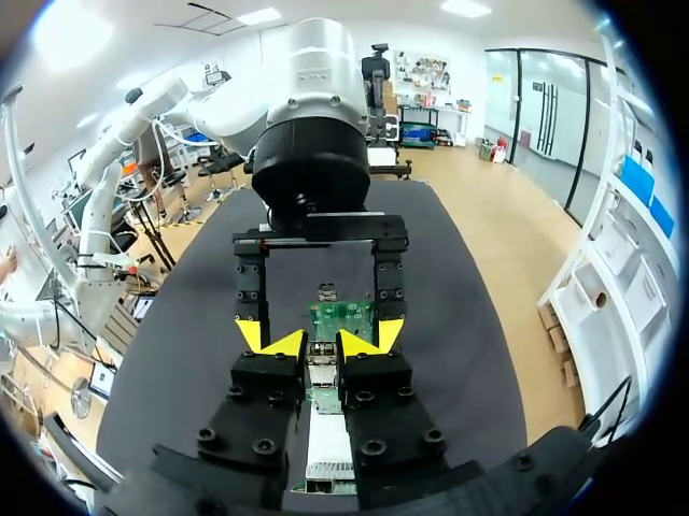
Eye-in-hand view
The estimated distance from point (184, 226) to the held module near (319, 364) is 2.7 meters.
Along the depth axis, point (184, 226) lies beyond point (292, 300) by 1.8 meters.
The z-distance from the camera to point (280, 132) is 0.1 meters.
Between point (435, 88) and point (292, 300), the distance is 4.3 meters.
Comparing the held module near (319, 364) and point (223, 69), the smaller distance from the camera belongs to the held module near (319, 364).
Seen from the camera, point (487, 316) lies at a depth of 0.3 meters.
The picture puts point (503, 151) at a depth of 2.7 meters.
